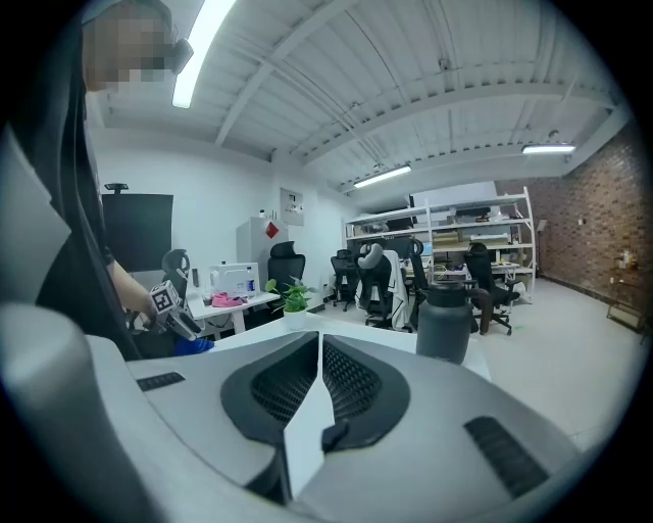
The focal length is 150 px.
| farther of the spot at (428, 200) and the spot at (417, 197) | The spot at (417, 197) |
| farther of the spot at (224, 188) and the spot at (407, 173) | The spot at (407, 173) |
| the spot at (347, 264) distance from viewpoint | 2.71 meters |
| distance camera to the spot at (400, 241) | 2.44 meters |
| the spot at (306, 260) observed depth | 2.66 meters |
